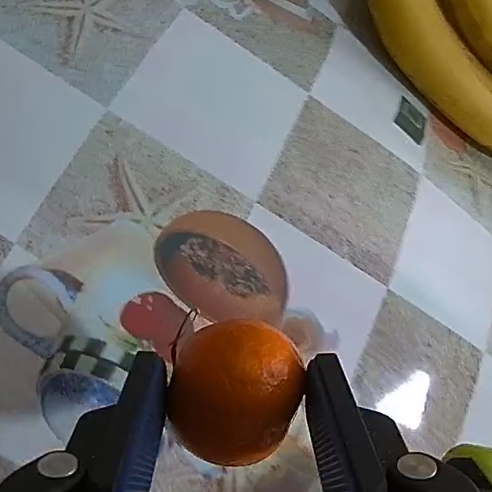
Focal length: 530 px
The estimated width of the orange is 3 centimeters.
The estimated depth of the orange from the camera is 11 centimeters.
